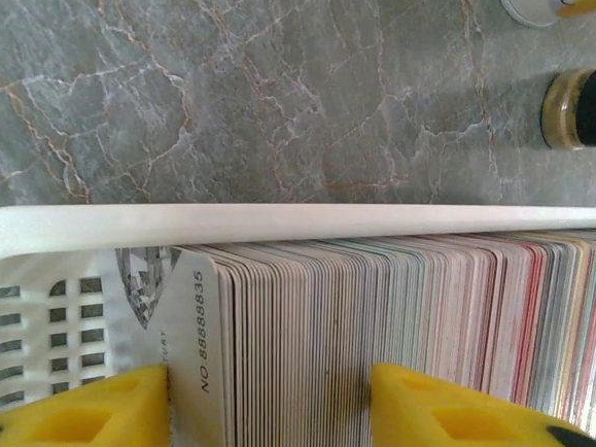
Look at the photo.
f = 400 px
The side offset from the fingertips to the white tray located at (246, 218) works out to 6 mm to the left.
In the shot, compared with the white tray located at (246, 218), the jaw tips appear lower.
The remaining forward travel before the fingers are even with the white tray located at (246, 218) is 10 mm.
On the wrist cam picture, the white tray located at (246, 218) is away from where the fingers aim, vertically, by 37 mm up.
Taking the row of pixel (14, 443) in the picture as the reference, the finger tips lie above it.
